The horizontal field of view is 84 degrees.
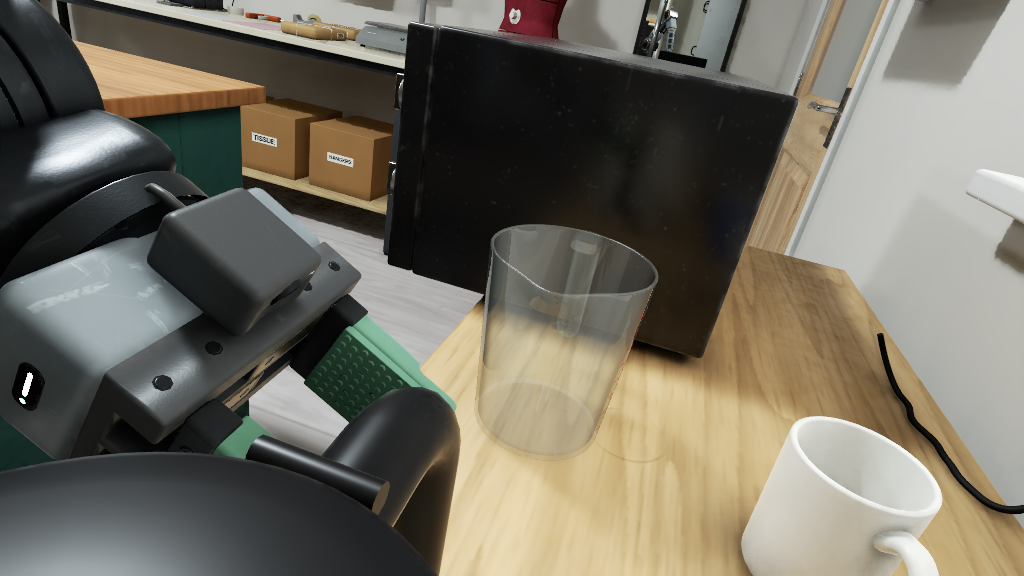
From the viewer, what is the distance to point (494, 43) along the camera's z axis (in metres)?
0.52

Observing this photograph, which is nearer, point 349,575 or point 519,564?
point 349,575

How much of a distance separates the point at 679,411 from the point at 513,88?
1.088ft

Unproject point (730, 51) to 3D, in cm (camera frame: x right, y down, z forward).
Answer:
(96.3, -104.2, 249.2)

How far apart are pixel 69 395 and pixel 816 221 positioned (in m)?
1.49

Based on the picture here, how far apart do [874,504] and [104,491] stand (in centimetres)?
33.2

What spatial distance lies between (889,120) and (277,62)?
307.2 centimetres

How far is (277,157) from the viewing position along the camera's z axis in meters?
2.74

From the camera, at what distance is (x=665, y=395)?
1.723ft

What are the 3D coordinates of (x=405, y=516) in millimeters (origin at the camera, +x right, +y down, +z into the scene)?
(-34, 74, 182)

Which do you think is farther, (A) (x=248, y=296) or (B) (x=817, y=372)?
(B) (x=817, y=372)

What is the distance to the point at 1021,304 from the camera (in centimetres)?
57.6

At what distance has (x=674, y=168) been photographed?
1.674 ft

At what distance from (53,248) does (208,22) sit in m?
2.82

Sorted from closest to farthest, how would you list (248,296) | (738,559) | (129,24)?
(248,296) → (738,559) → (129,24)

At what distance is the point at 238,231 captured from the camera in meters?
0.17

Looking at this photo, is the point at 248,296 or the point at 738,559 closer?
the point at 248,296

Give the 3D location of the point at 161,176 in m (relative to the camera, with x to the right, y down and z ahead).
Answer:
(-0.112, -0.036, 0.180)

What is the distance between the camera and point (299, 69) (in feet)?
10.34

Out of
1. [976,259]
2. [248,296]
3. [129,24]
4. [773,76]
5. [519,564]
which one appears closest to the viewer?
[248,296]

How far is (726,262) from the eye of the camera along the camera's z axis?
0.53 m

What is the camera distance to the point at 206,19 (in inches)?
96.25

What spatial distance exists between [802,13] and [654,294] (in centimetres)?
242.8
